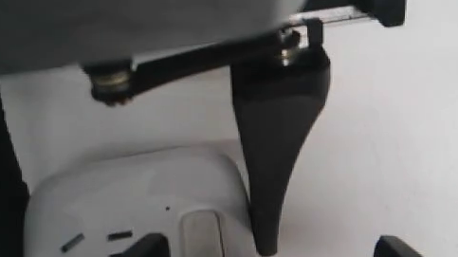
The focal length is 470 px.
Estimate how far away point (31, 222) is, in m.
0.15
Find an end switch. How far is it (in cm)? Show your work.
Location: (202, 241)
Opposite edges: (181, 243), (222, 237)
Apparent size = √((222 - 181)² + (243 - 237)²) = 41 px
Physical size ≈ 1.3 cm
Distance = focal length × physical size / apparent size = 470 × 1.3 / 41 = 14.9 cm
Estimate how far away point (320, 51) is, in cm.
11.8
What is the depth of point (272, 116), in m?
0.11
